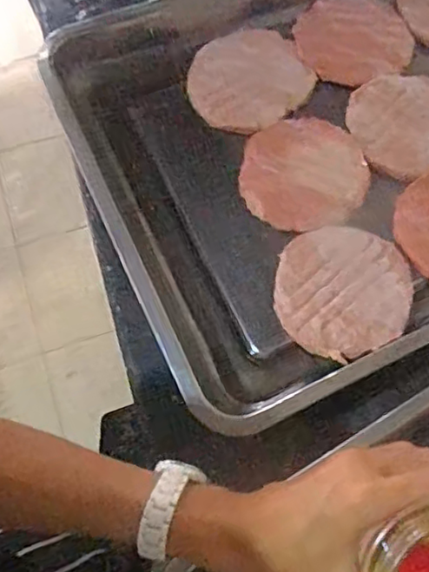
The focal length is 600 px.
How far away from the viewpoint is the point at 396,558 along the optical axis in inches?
11.17

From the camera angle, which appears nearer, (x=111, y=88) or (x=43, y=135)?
(x=111, y=88)

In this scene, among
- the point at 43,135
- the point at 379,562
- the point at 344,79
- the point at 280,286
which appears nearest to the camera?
the point at 379,562

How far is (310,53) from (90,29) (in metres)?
0.200

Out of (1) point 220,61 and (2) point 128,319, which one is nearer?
(2) point 128,319

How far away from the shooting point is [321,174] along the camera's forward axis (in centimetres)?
52.4

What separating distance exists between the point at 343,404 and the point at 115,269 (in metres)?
0.224

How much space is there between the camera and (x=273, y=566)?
300mm

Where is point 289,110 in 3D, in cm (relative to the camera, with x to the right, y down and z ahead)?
(7.3, -16.0, 56.3)

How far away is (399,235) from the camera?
0.493m

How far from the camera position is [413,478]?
29.2 cm

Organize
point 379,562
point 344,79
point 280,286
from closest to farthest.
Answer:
point 379,562
point 280,286
point 344,79

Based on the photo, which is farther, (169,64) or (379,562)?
(169,64)

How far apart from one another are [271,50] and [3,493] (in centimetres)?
45.5

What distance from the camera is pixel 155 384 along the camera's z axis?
0.508 meters

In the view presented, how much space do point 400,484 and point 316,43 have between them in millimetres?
447

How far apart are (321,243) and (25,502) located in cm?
29.6

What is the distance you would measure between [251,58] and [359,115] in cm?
11.8

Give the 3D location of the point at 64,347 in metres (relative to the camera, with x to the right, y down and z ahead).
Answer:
(-0.340, 0.153, 1.520)

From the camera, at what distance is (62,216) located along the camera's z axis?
5.508ft

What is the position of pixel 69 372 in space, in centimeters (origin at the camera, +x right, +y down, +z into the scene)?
(-33.1, 21.5, 152.8)

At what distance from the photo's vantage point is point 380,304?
46.2 cm

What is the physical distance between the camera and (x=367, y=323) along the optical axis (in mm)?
457
